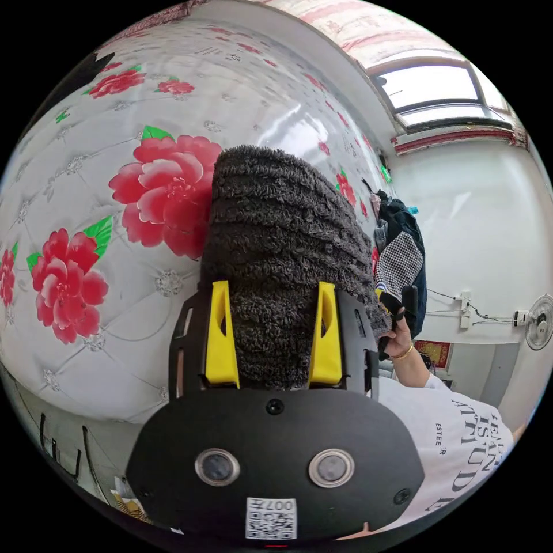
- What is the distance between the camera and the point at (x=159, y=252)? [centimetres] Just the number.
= 15.2
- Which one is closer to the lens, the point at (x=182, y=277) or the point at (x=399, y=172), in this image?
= point at (x=182, y=277)
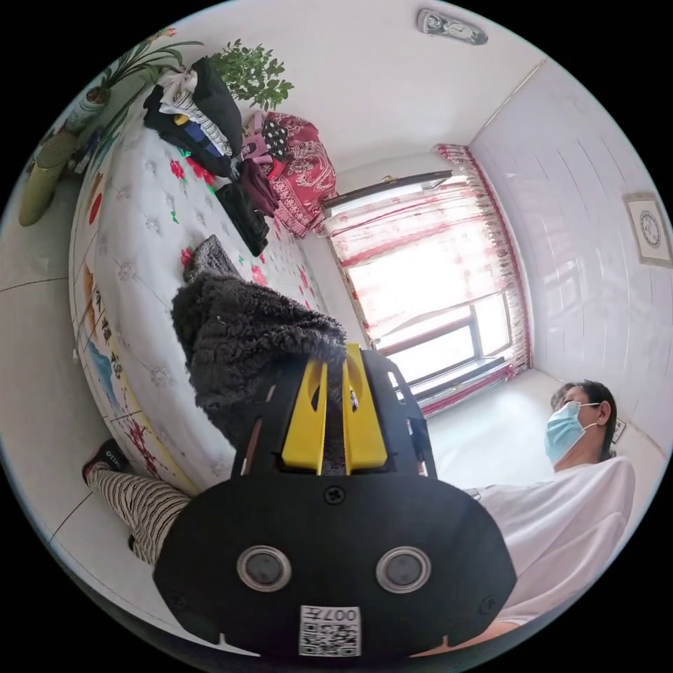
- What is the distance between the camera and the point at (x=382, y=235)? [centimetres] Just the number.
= 216.7
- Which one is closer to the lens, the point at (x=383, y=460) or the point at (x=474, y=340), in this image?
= point at (x=383, y=460)
